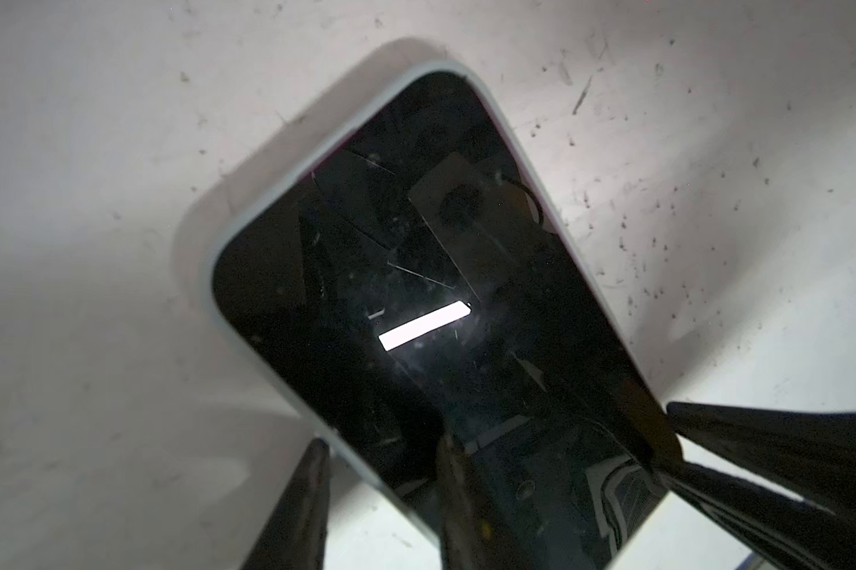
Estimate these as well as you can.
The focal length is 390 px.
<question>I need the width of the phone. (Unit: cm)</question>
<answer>around 7.4 cm</answer>
